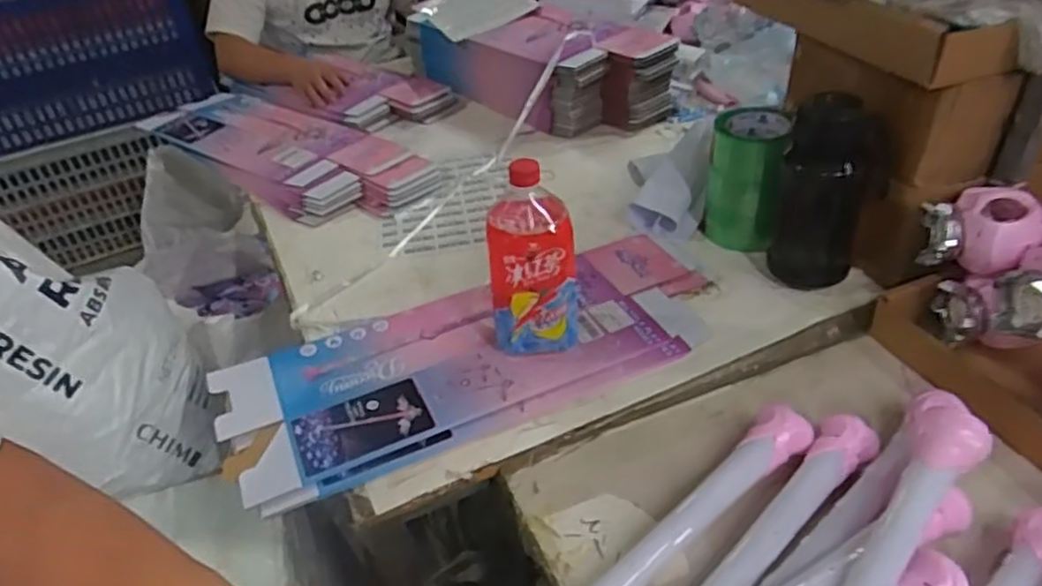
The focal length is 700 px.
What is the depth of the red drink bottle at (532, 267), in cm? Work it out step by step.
Opposite edges: (522, 157), (540, 352)
True size ≈ 20.5 cm
Size in pixels = √((540 - 522)² + (352 - 157)²) = 196 px
Depth = focal length · true size / size in pixels = 700 · 20.5 / 196 = 73.2 cm
